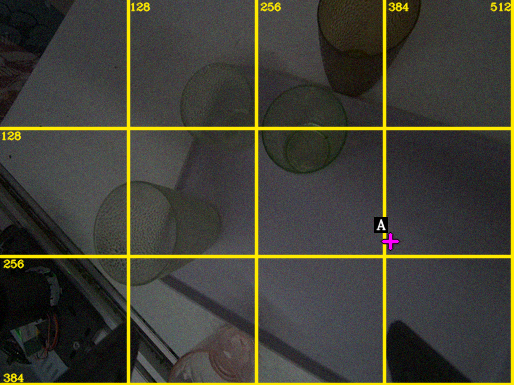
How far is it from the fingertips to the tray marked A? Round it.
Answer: 22 cm
